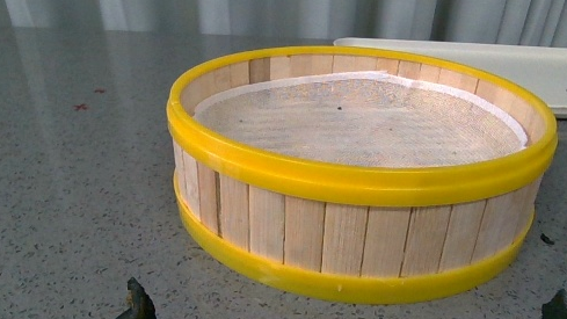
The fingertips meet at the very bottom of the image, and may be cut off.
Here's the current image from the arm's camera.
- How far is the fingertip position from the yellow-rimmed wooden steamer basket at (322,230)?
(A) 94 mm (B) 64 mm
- (A)
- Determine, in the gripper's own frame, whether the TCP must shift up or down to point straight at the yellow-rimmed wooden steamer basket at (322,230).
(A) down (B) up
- (A)
